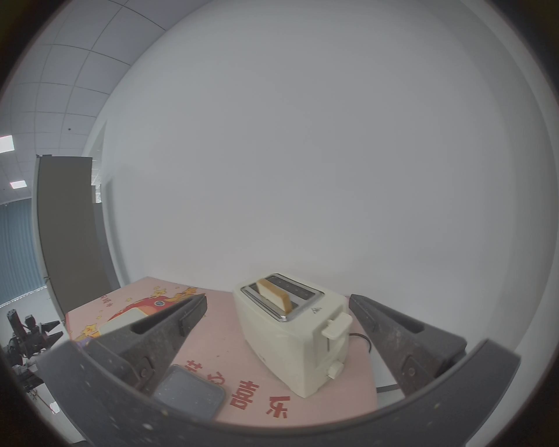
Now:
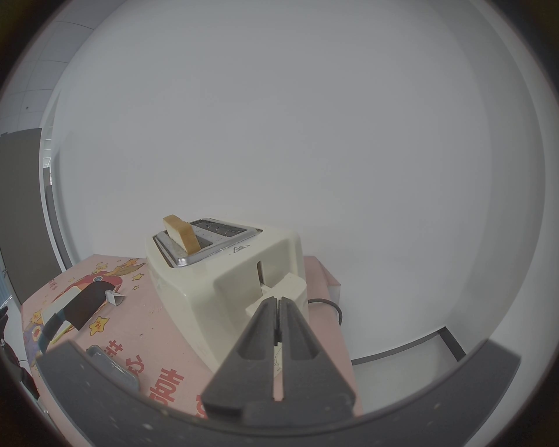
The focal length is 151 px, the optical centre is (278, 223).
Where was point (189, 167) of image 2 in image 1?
[252, 225]
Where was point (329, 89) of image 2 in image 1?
[365, 163]
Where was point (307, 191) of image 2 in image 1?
[346, 250]
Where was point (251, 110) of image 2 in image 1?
[302, 183]
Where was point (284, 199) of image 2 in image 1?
[329, 256]
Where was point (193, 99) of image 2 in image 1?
[252, 169]
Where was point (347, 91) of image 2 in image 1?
[380, 163]
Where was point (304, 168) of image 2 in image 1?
[345, 232]
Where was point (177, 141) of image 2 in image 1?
[240, 203]
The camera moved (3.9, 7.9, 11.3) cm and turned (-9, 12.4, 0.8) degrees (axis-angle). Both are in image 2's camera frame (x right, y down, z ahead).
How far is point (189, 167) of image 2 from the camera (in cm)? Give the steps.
Match in image 1: (252, 225)
Lens distortion: too large to triangulate
Depth by eye ≈ 33.8 cm
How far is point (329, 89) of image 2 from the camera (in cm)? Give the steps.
Match in image 1: (365, 163)
Lens distortion: too large to triangulate
Depth by eye ≈ 26.6 cm
